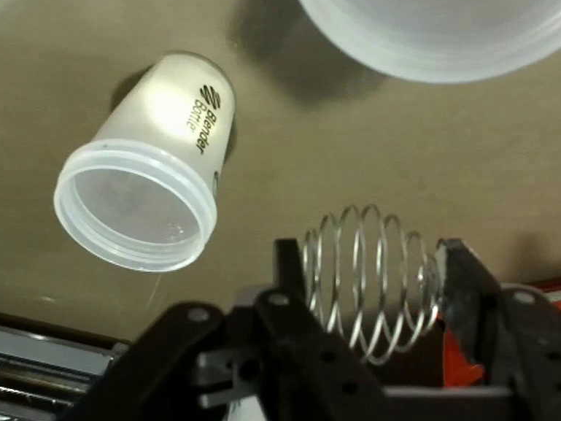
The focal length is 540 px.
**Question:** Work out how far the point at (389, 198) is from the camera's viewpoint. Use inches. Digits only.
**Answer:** 17.4

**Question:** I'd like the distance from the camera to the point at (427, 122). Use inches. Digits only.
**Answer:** 15.2

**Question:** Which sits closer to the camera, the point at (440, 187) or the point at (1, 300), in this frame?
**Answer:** point at (440, 187)

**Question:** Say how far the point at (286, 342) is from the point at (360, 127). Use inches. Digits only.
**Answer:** 12.3

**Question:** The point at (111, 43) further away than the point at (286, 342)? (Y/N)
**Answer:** Y

